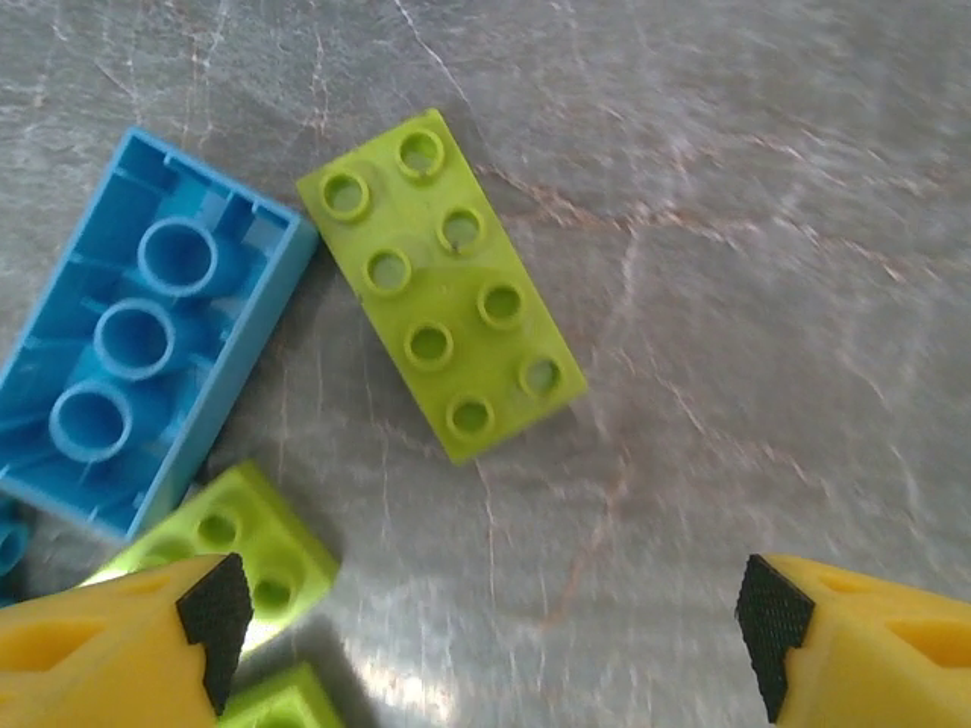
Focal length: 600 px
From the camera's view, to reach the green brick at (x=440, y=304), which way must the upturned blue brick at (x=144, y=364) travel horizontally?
Right

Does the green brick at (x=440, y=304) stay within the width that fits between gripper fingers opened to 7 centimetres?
Yes

